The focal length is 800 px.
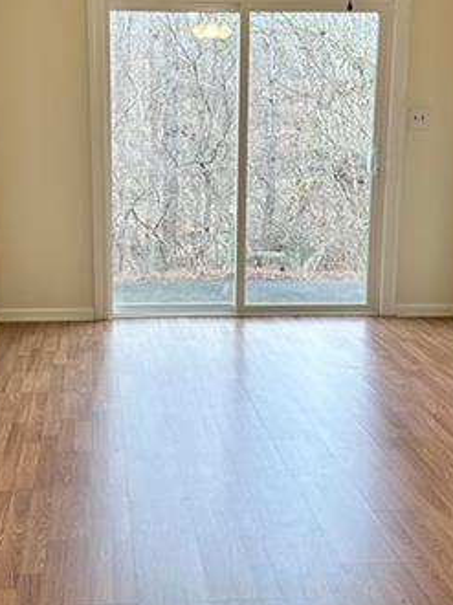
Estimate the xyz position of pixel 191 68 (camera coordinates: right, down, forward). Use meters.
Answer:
(-0.23, -1.53, 5.16)

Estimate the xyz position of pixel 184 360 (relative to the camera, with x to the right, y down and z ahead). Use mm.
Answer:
(-244, 323, 4528)

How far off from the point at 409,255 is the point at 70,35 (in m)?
2.70

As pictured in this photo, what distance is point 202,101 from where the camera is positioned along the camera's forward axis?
17.1ft

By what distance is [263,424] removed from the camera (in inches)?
144

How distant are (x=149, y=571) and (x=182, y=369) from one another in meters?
1.95

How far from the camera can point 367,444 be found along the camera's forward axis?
3.47 metres

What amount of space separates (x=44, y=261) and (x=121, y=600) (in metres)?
3.27

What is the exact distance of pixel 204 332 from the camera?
510cm

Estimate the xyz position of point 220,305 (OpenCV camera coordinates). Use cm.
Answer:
(-5, 1, 553)

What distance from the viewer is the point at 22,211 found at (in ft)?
17.0

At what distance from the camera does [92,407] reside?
379 cm

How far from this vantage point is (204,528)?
274 centimetres

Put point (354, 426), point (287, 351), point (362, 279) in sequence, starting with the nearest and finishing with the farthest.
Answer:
point (354, 426), point (287, 351), point (362, 279)

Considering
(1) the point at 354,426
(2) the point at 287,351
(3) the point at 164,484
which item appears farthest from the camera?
(2) the point at 287,351

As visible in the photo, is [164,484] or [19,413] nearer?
[164,484]

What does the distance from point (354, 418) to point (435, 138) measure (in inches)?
97.5

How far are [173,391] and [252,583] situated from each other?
1674 mm

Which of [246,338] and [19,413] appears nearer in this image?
[19,413]

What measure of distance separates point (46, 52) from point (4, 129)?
0.56 metres

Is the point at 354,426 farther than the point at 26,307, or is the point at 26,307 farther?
the point at 26,307

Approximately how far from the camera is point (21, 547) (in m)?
2.59

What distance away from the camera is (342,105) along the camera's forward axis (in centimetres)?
532
